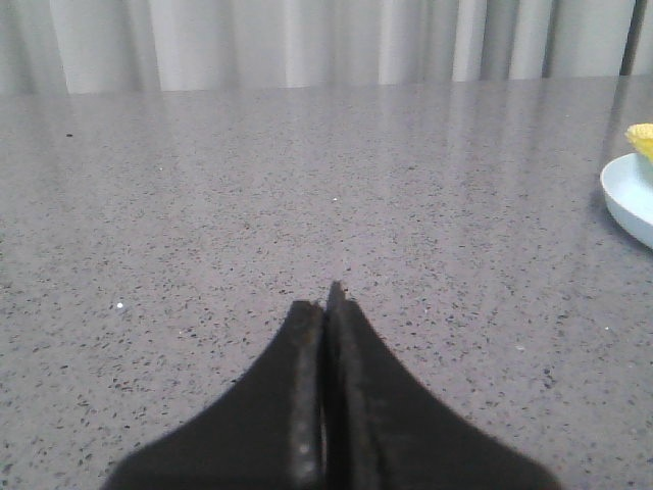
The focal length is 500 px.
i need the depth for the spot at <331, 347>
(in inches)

About 4.1 inches.

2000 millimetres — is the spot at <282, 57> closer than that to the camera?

Yes.

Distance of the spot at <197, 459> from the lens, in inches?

About 2.3 inches.

